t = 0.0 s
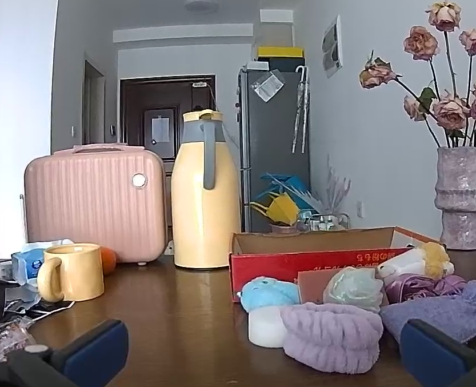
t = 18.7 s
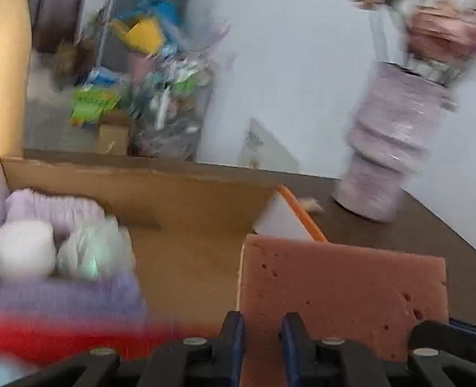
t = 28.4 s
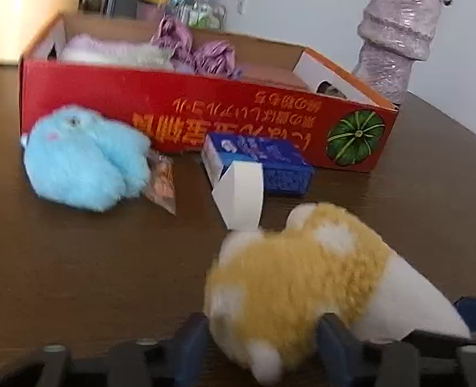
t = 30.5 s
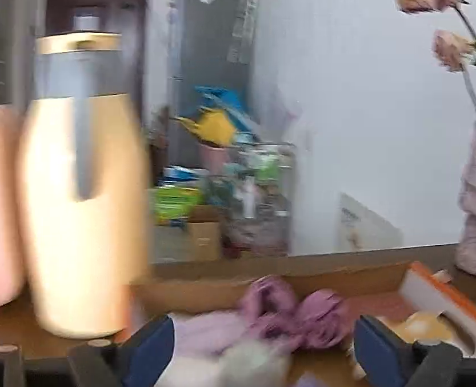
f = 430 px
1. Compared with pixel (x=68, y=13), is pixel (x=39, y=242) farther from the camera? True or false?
false
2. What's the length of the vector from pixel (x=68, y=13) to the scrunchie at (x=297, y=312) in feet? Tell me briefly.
roughly 15.5 ft
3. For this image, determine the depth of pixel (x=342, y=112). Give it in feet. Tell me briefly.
Somewhere near 5.4 ft.
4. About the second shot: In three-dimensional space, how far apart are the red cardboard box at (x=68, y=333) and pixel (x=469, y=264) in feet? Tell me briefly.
It's about 2.0 ft.
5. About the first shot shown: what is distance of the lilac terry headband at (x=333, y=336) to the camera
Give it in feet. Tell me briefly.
It's roughly 1.2 ft from the lens.
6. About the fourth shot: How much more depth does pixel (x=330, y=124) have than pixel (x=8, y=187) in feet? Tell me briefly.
Looks like 4.3 ft.
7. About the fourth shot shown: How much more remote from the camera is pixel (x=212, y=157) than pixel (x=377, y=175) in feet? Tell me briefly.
I'd say 4.5 ft.
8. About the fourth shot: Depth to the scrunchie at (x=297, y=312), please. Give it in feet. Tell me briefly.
It's 1.3 ft away.
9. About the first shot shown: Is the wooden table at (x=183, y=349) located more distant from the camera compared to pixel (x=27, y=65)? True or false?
false
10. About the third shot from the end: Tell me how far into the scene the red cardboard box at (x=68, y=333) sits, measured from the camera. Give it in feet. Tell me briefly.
Approximately 0.8 ft.
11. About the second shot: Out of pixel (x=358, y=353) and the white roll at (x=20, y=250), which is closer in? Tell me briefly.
Pixel (x=358, y=353) sits closer.
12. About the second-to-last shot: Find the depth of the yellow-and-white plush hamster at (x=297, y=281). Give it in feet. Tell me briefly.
Maybe 0.5 ft.
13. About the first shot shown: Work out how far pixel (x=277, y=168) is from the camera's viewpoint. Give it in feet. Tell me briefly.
Maybe 11.6 ft.
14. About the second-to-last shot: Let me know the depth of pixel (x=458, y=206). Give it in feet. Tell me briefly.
It's 1.3 ft away.
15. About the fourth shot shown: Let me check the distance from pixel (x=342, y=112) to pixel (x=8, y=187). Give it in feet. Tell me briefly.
I get 4.7 ft.
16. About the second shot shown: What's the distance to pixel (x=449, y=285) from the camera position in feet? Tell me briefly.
Depth: 1.8 ft.
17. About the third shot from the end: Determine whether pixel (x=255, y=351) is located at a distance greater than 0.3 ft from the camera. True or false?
true
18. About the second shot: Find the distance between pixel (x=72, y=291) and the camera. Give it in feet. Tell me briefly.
About 1.0 ft.
